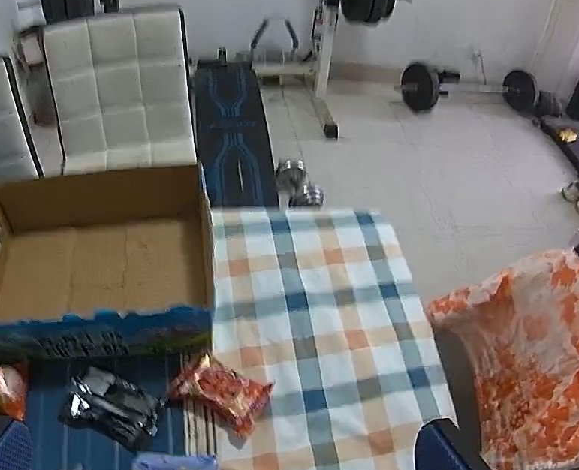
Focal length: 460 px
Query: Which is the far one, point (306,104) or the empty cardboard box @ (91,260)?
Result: Point (306,104).
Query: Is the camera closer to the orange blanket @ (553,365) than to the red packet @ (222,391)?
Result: No.
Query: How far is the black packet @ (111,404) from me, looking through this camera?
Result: 497 mm.
